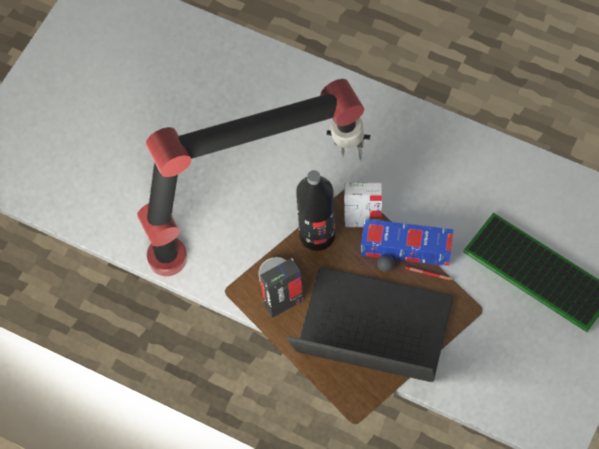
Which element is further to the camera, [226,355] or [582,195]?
[226,355]

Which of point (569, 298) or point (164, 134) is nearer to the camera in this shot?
point (164, 134)

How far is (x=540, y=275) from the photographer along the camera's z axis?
380.0 cm

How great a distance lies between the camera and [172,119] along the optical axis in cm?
405.1

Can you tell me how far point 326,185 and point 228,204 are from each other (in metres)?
0.376

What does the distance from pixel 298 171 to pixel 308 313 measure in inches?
15.64

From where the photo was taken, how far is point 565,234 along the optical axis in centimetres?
386.5

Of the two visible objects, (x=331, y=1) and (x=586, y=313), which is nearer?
(x=586, y=313)

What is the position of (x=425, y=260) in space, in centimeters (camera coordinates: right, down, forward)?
(30.6, 8.8, 382.7)

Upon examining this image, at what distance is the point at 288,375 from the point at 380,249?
2.579 feet

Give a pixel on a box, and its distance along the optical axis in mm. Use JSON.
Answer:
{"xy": [406, 241], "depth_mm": 3796}

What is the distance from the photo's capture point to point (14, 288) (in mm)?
4616

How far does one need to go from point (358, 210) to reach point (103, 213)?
0.648 metres

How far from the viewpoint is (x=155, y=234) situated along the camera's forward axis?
364.9 cm

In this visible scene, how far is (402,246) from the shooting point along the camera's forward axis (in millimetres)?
3791

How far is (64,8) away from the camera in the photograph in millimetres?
4215

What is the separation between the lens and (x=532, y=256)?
3826 mm

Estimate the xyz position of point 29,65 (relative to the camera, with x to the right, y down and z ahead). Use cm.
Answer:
(-71.1, -42.0, 414.0)
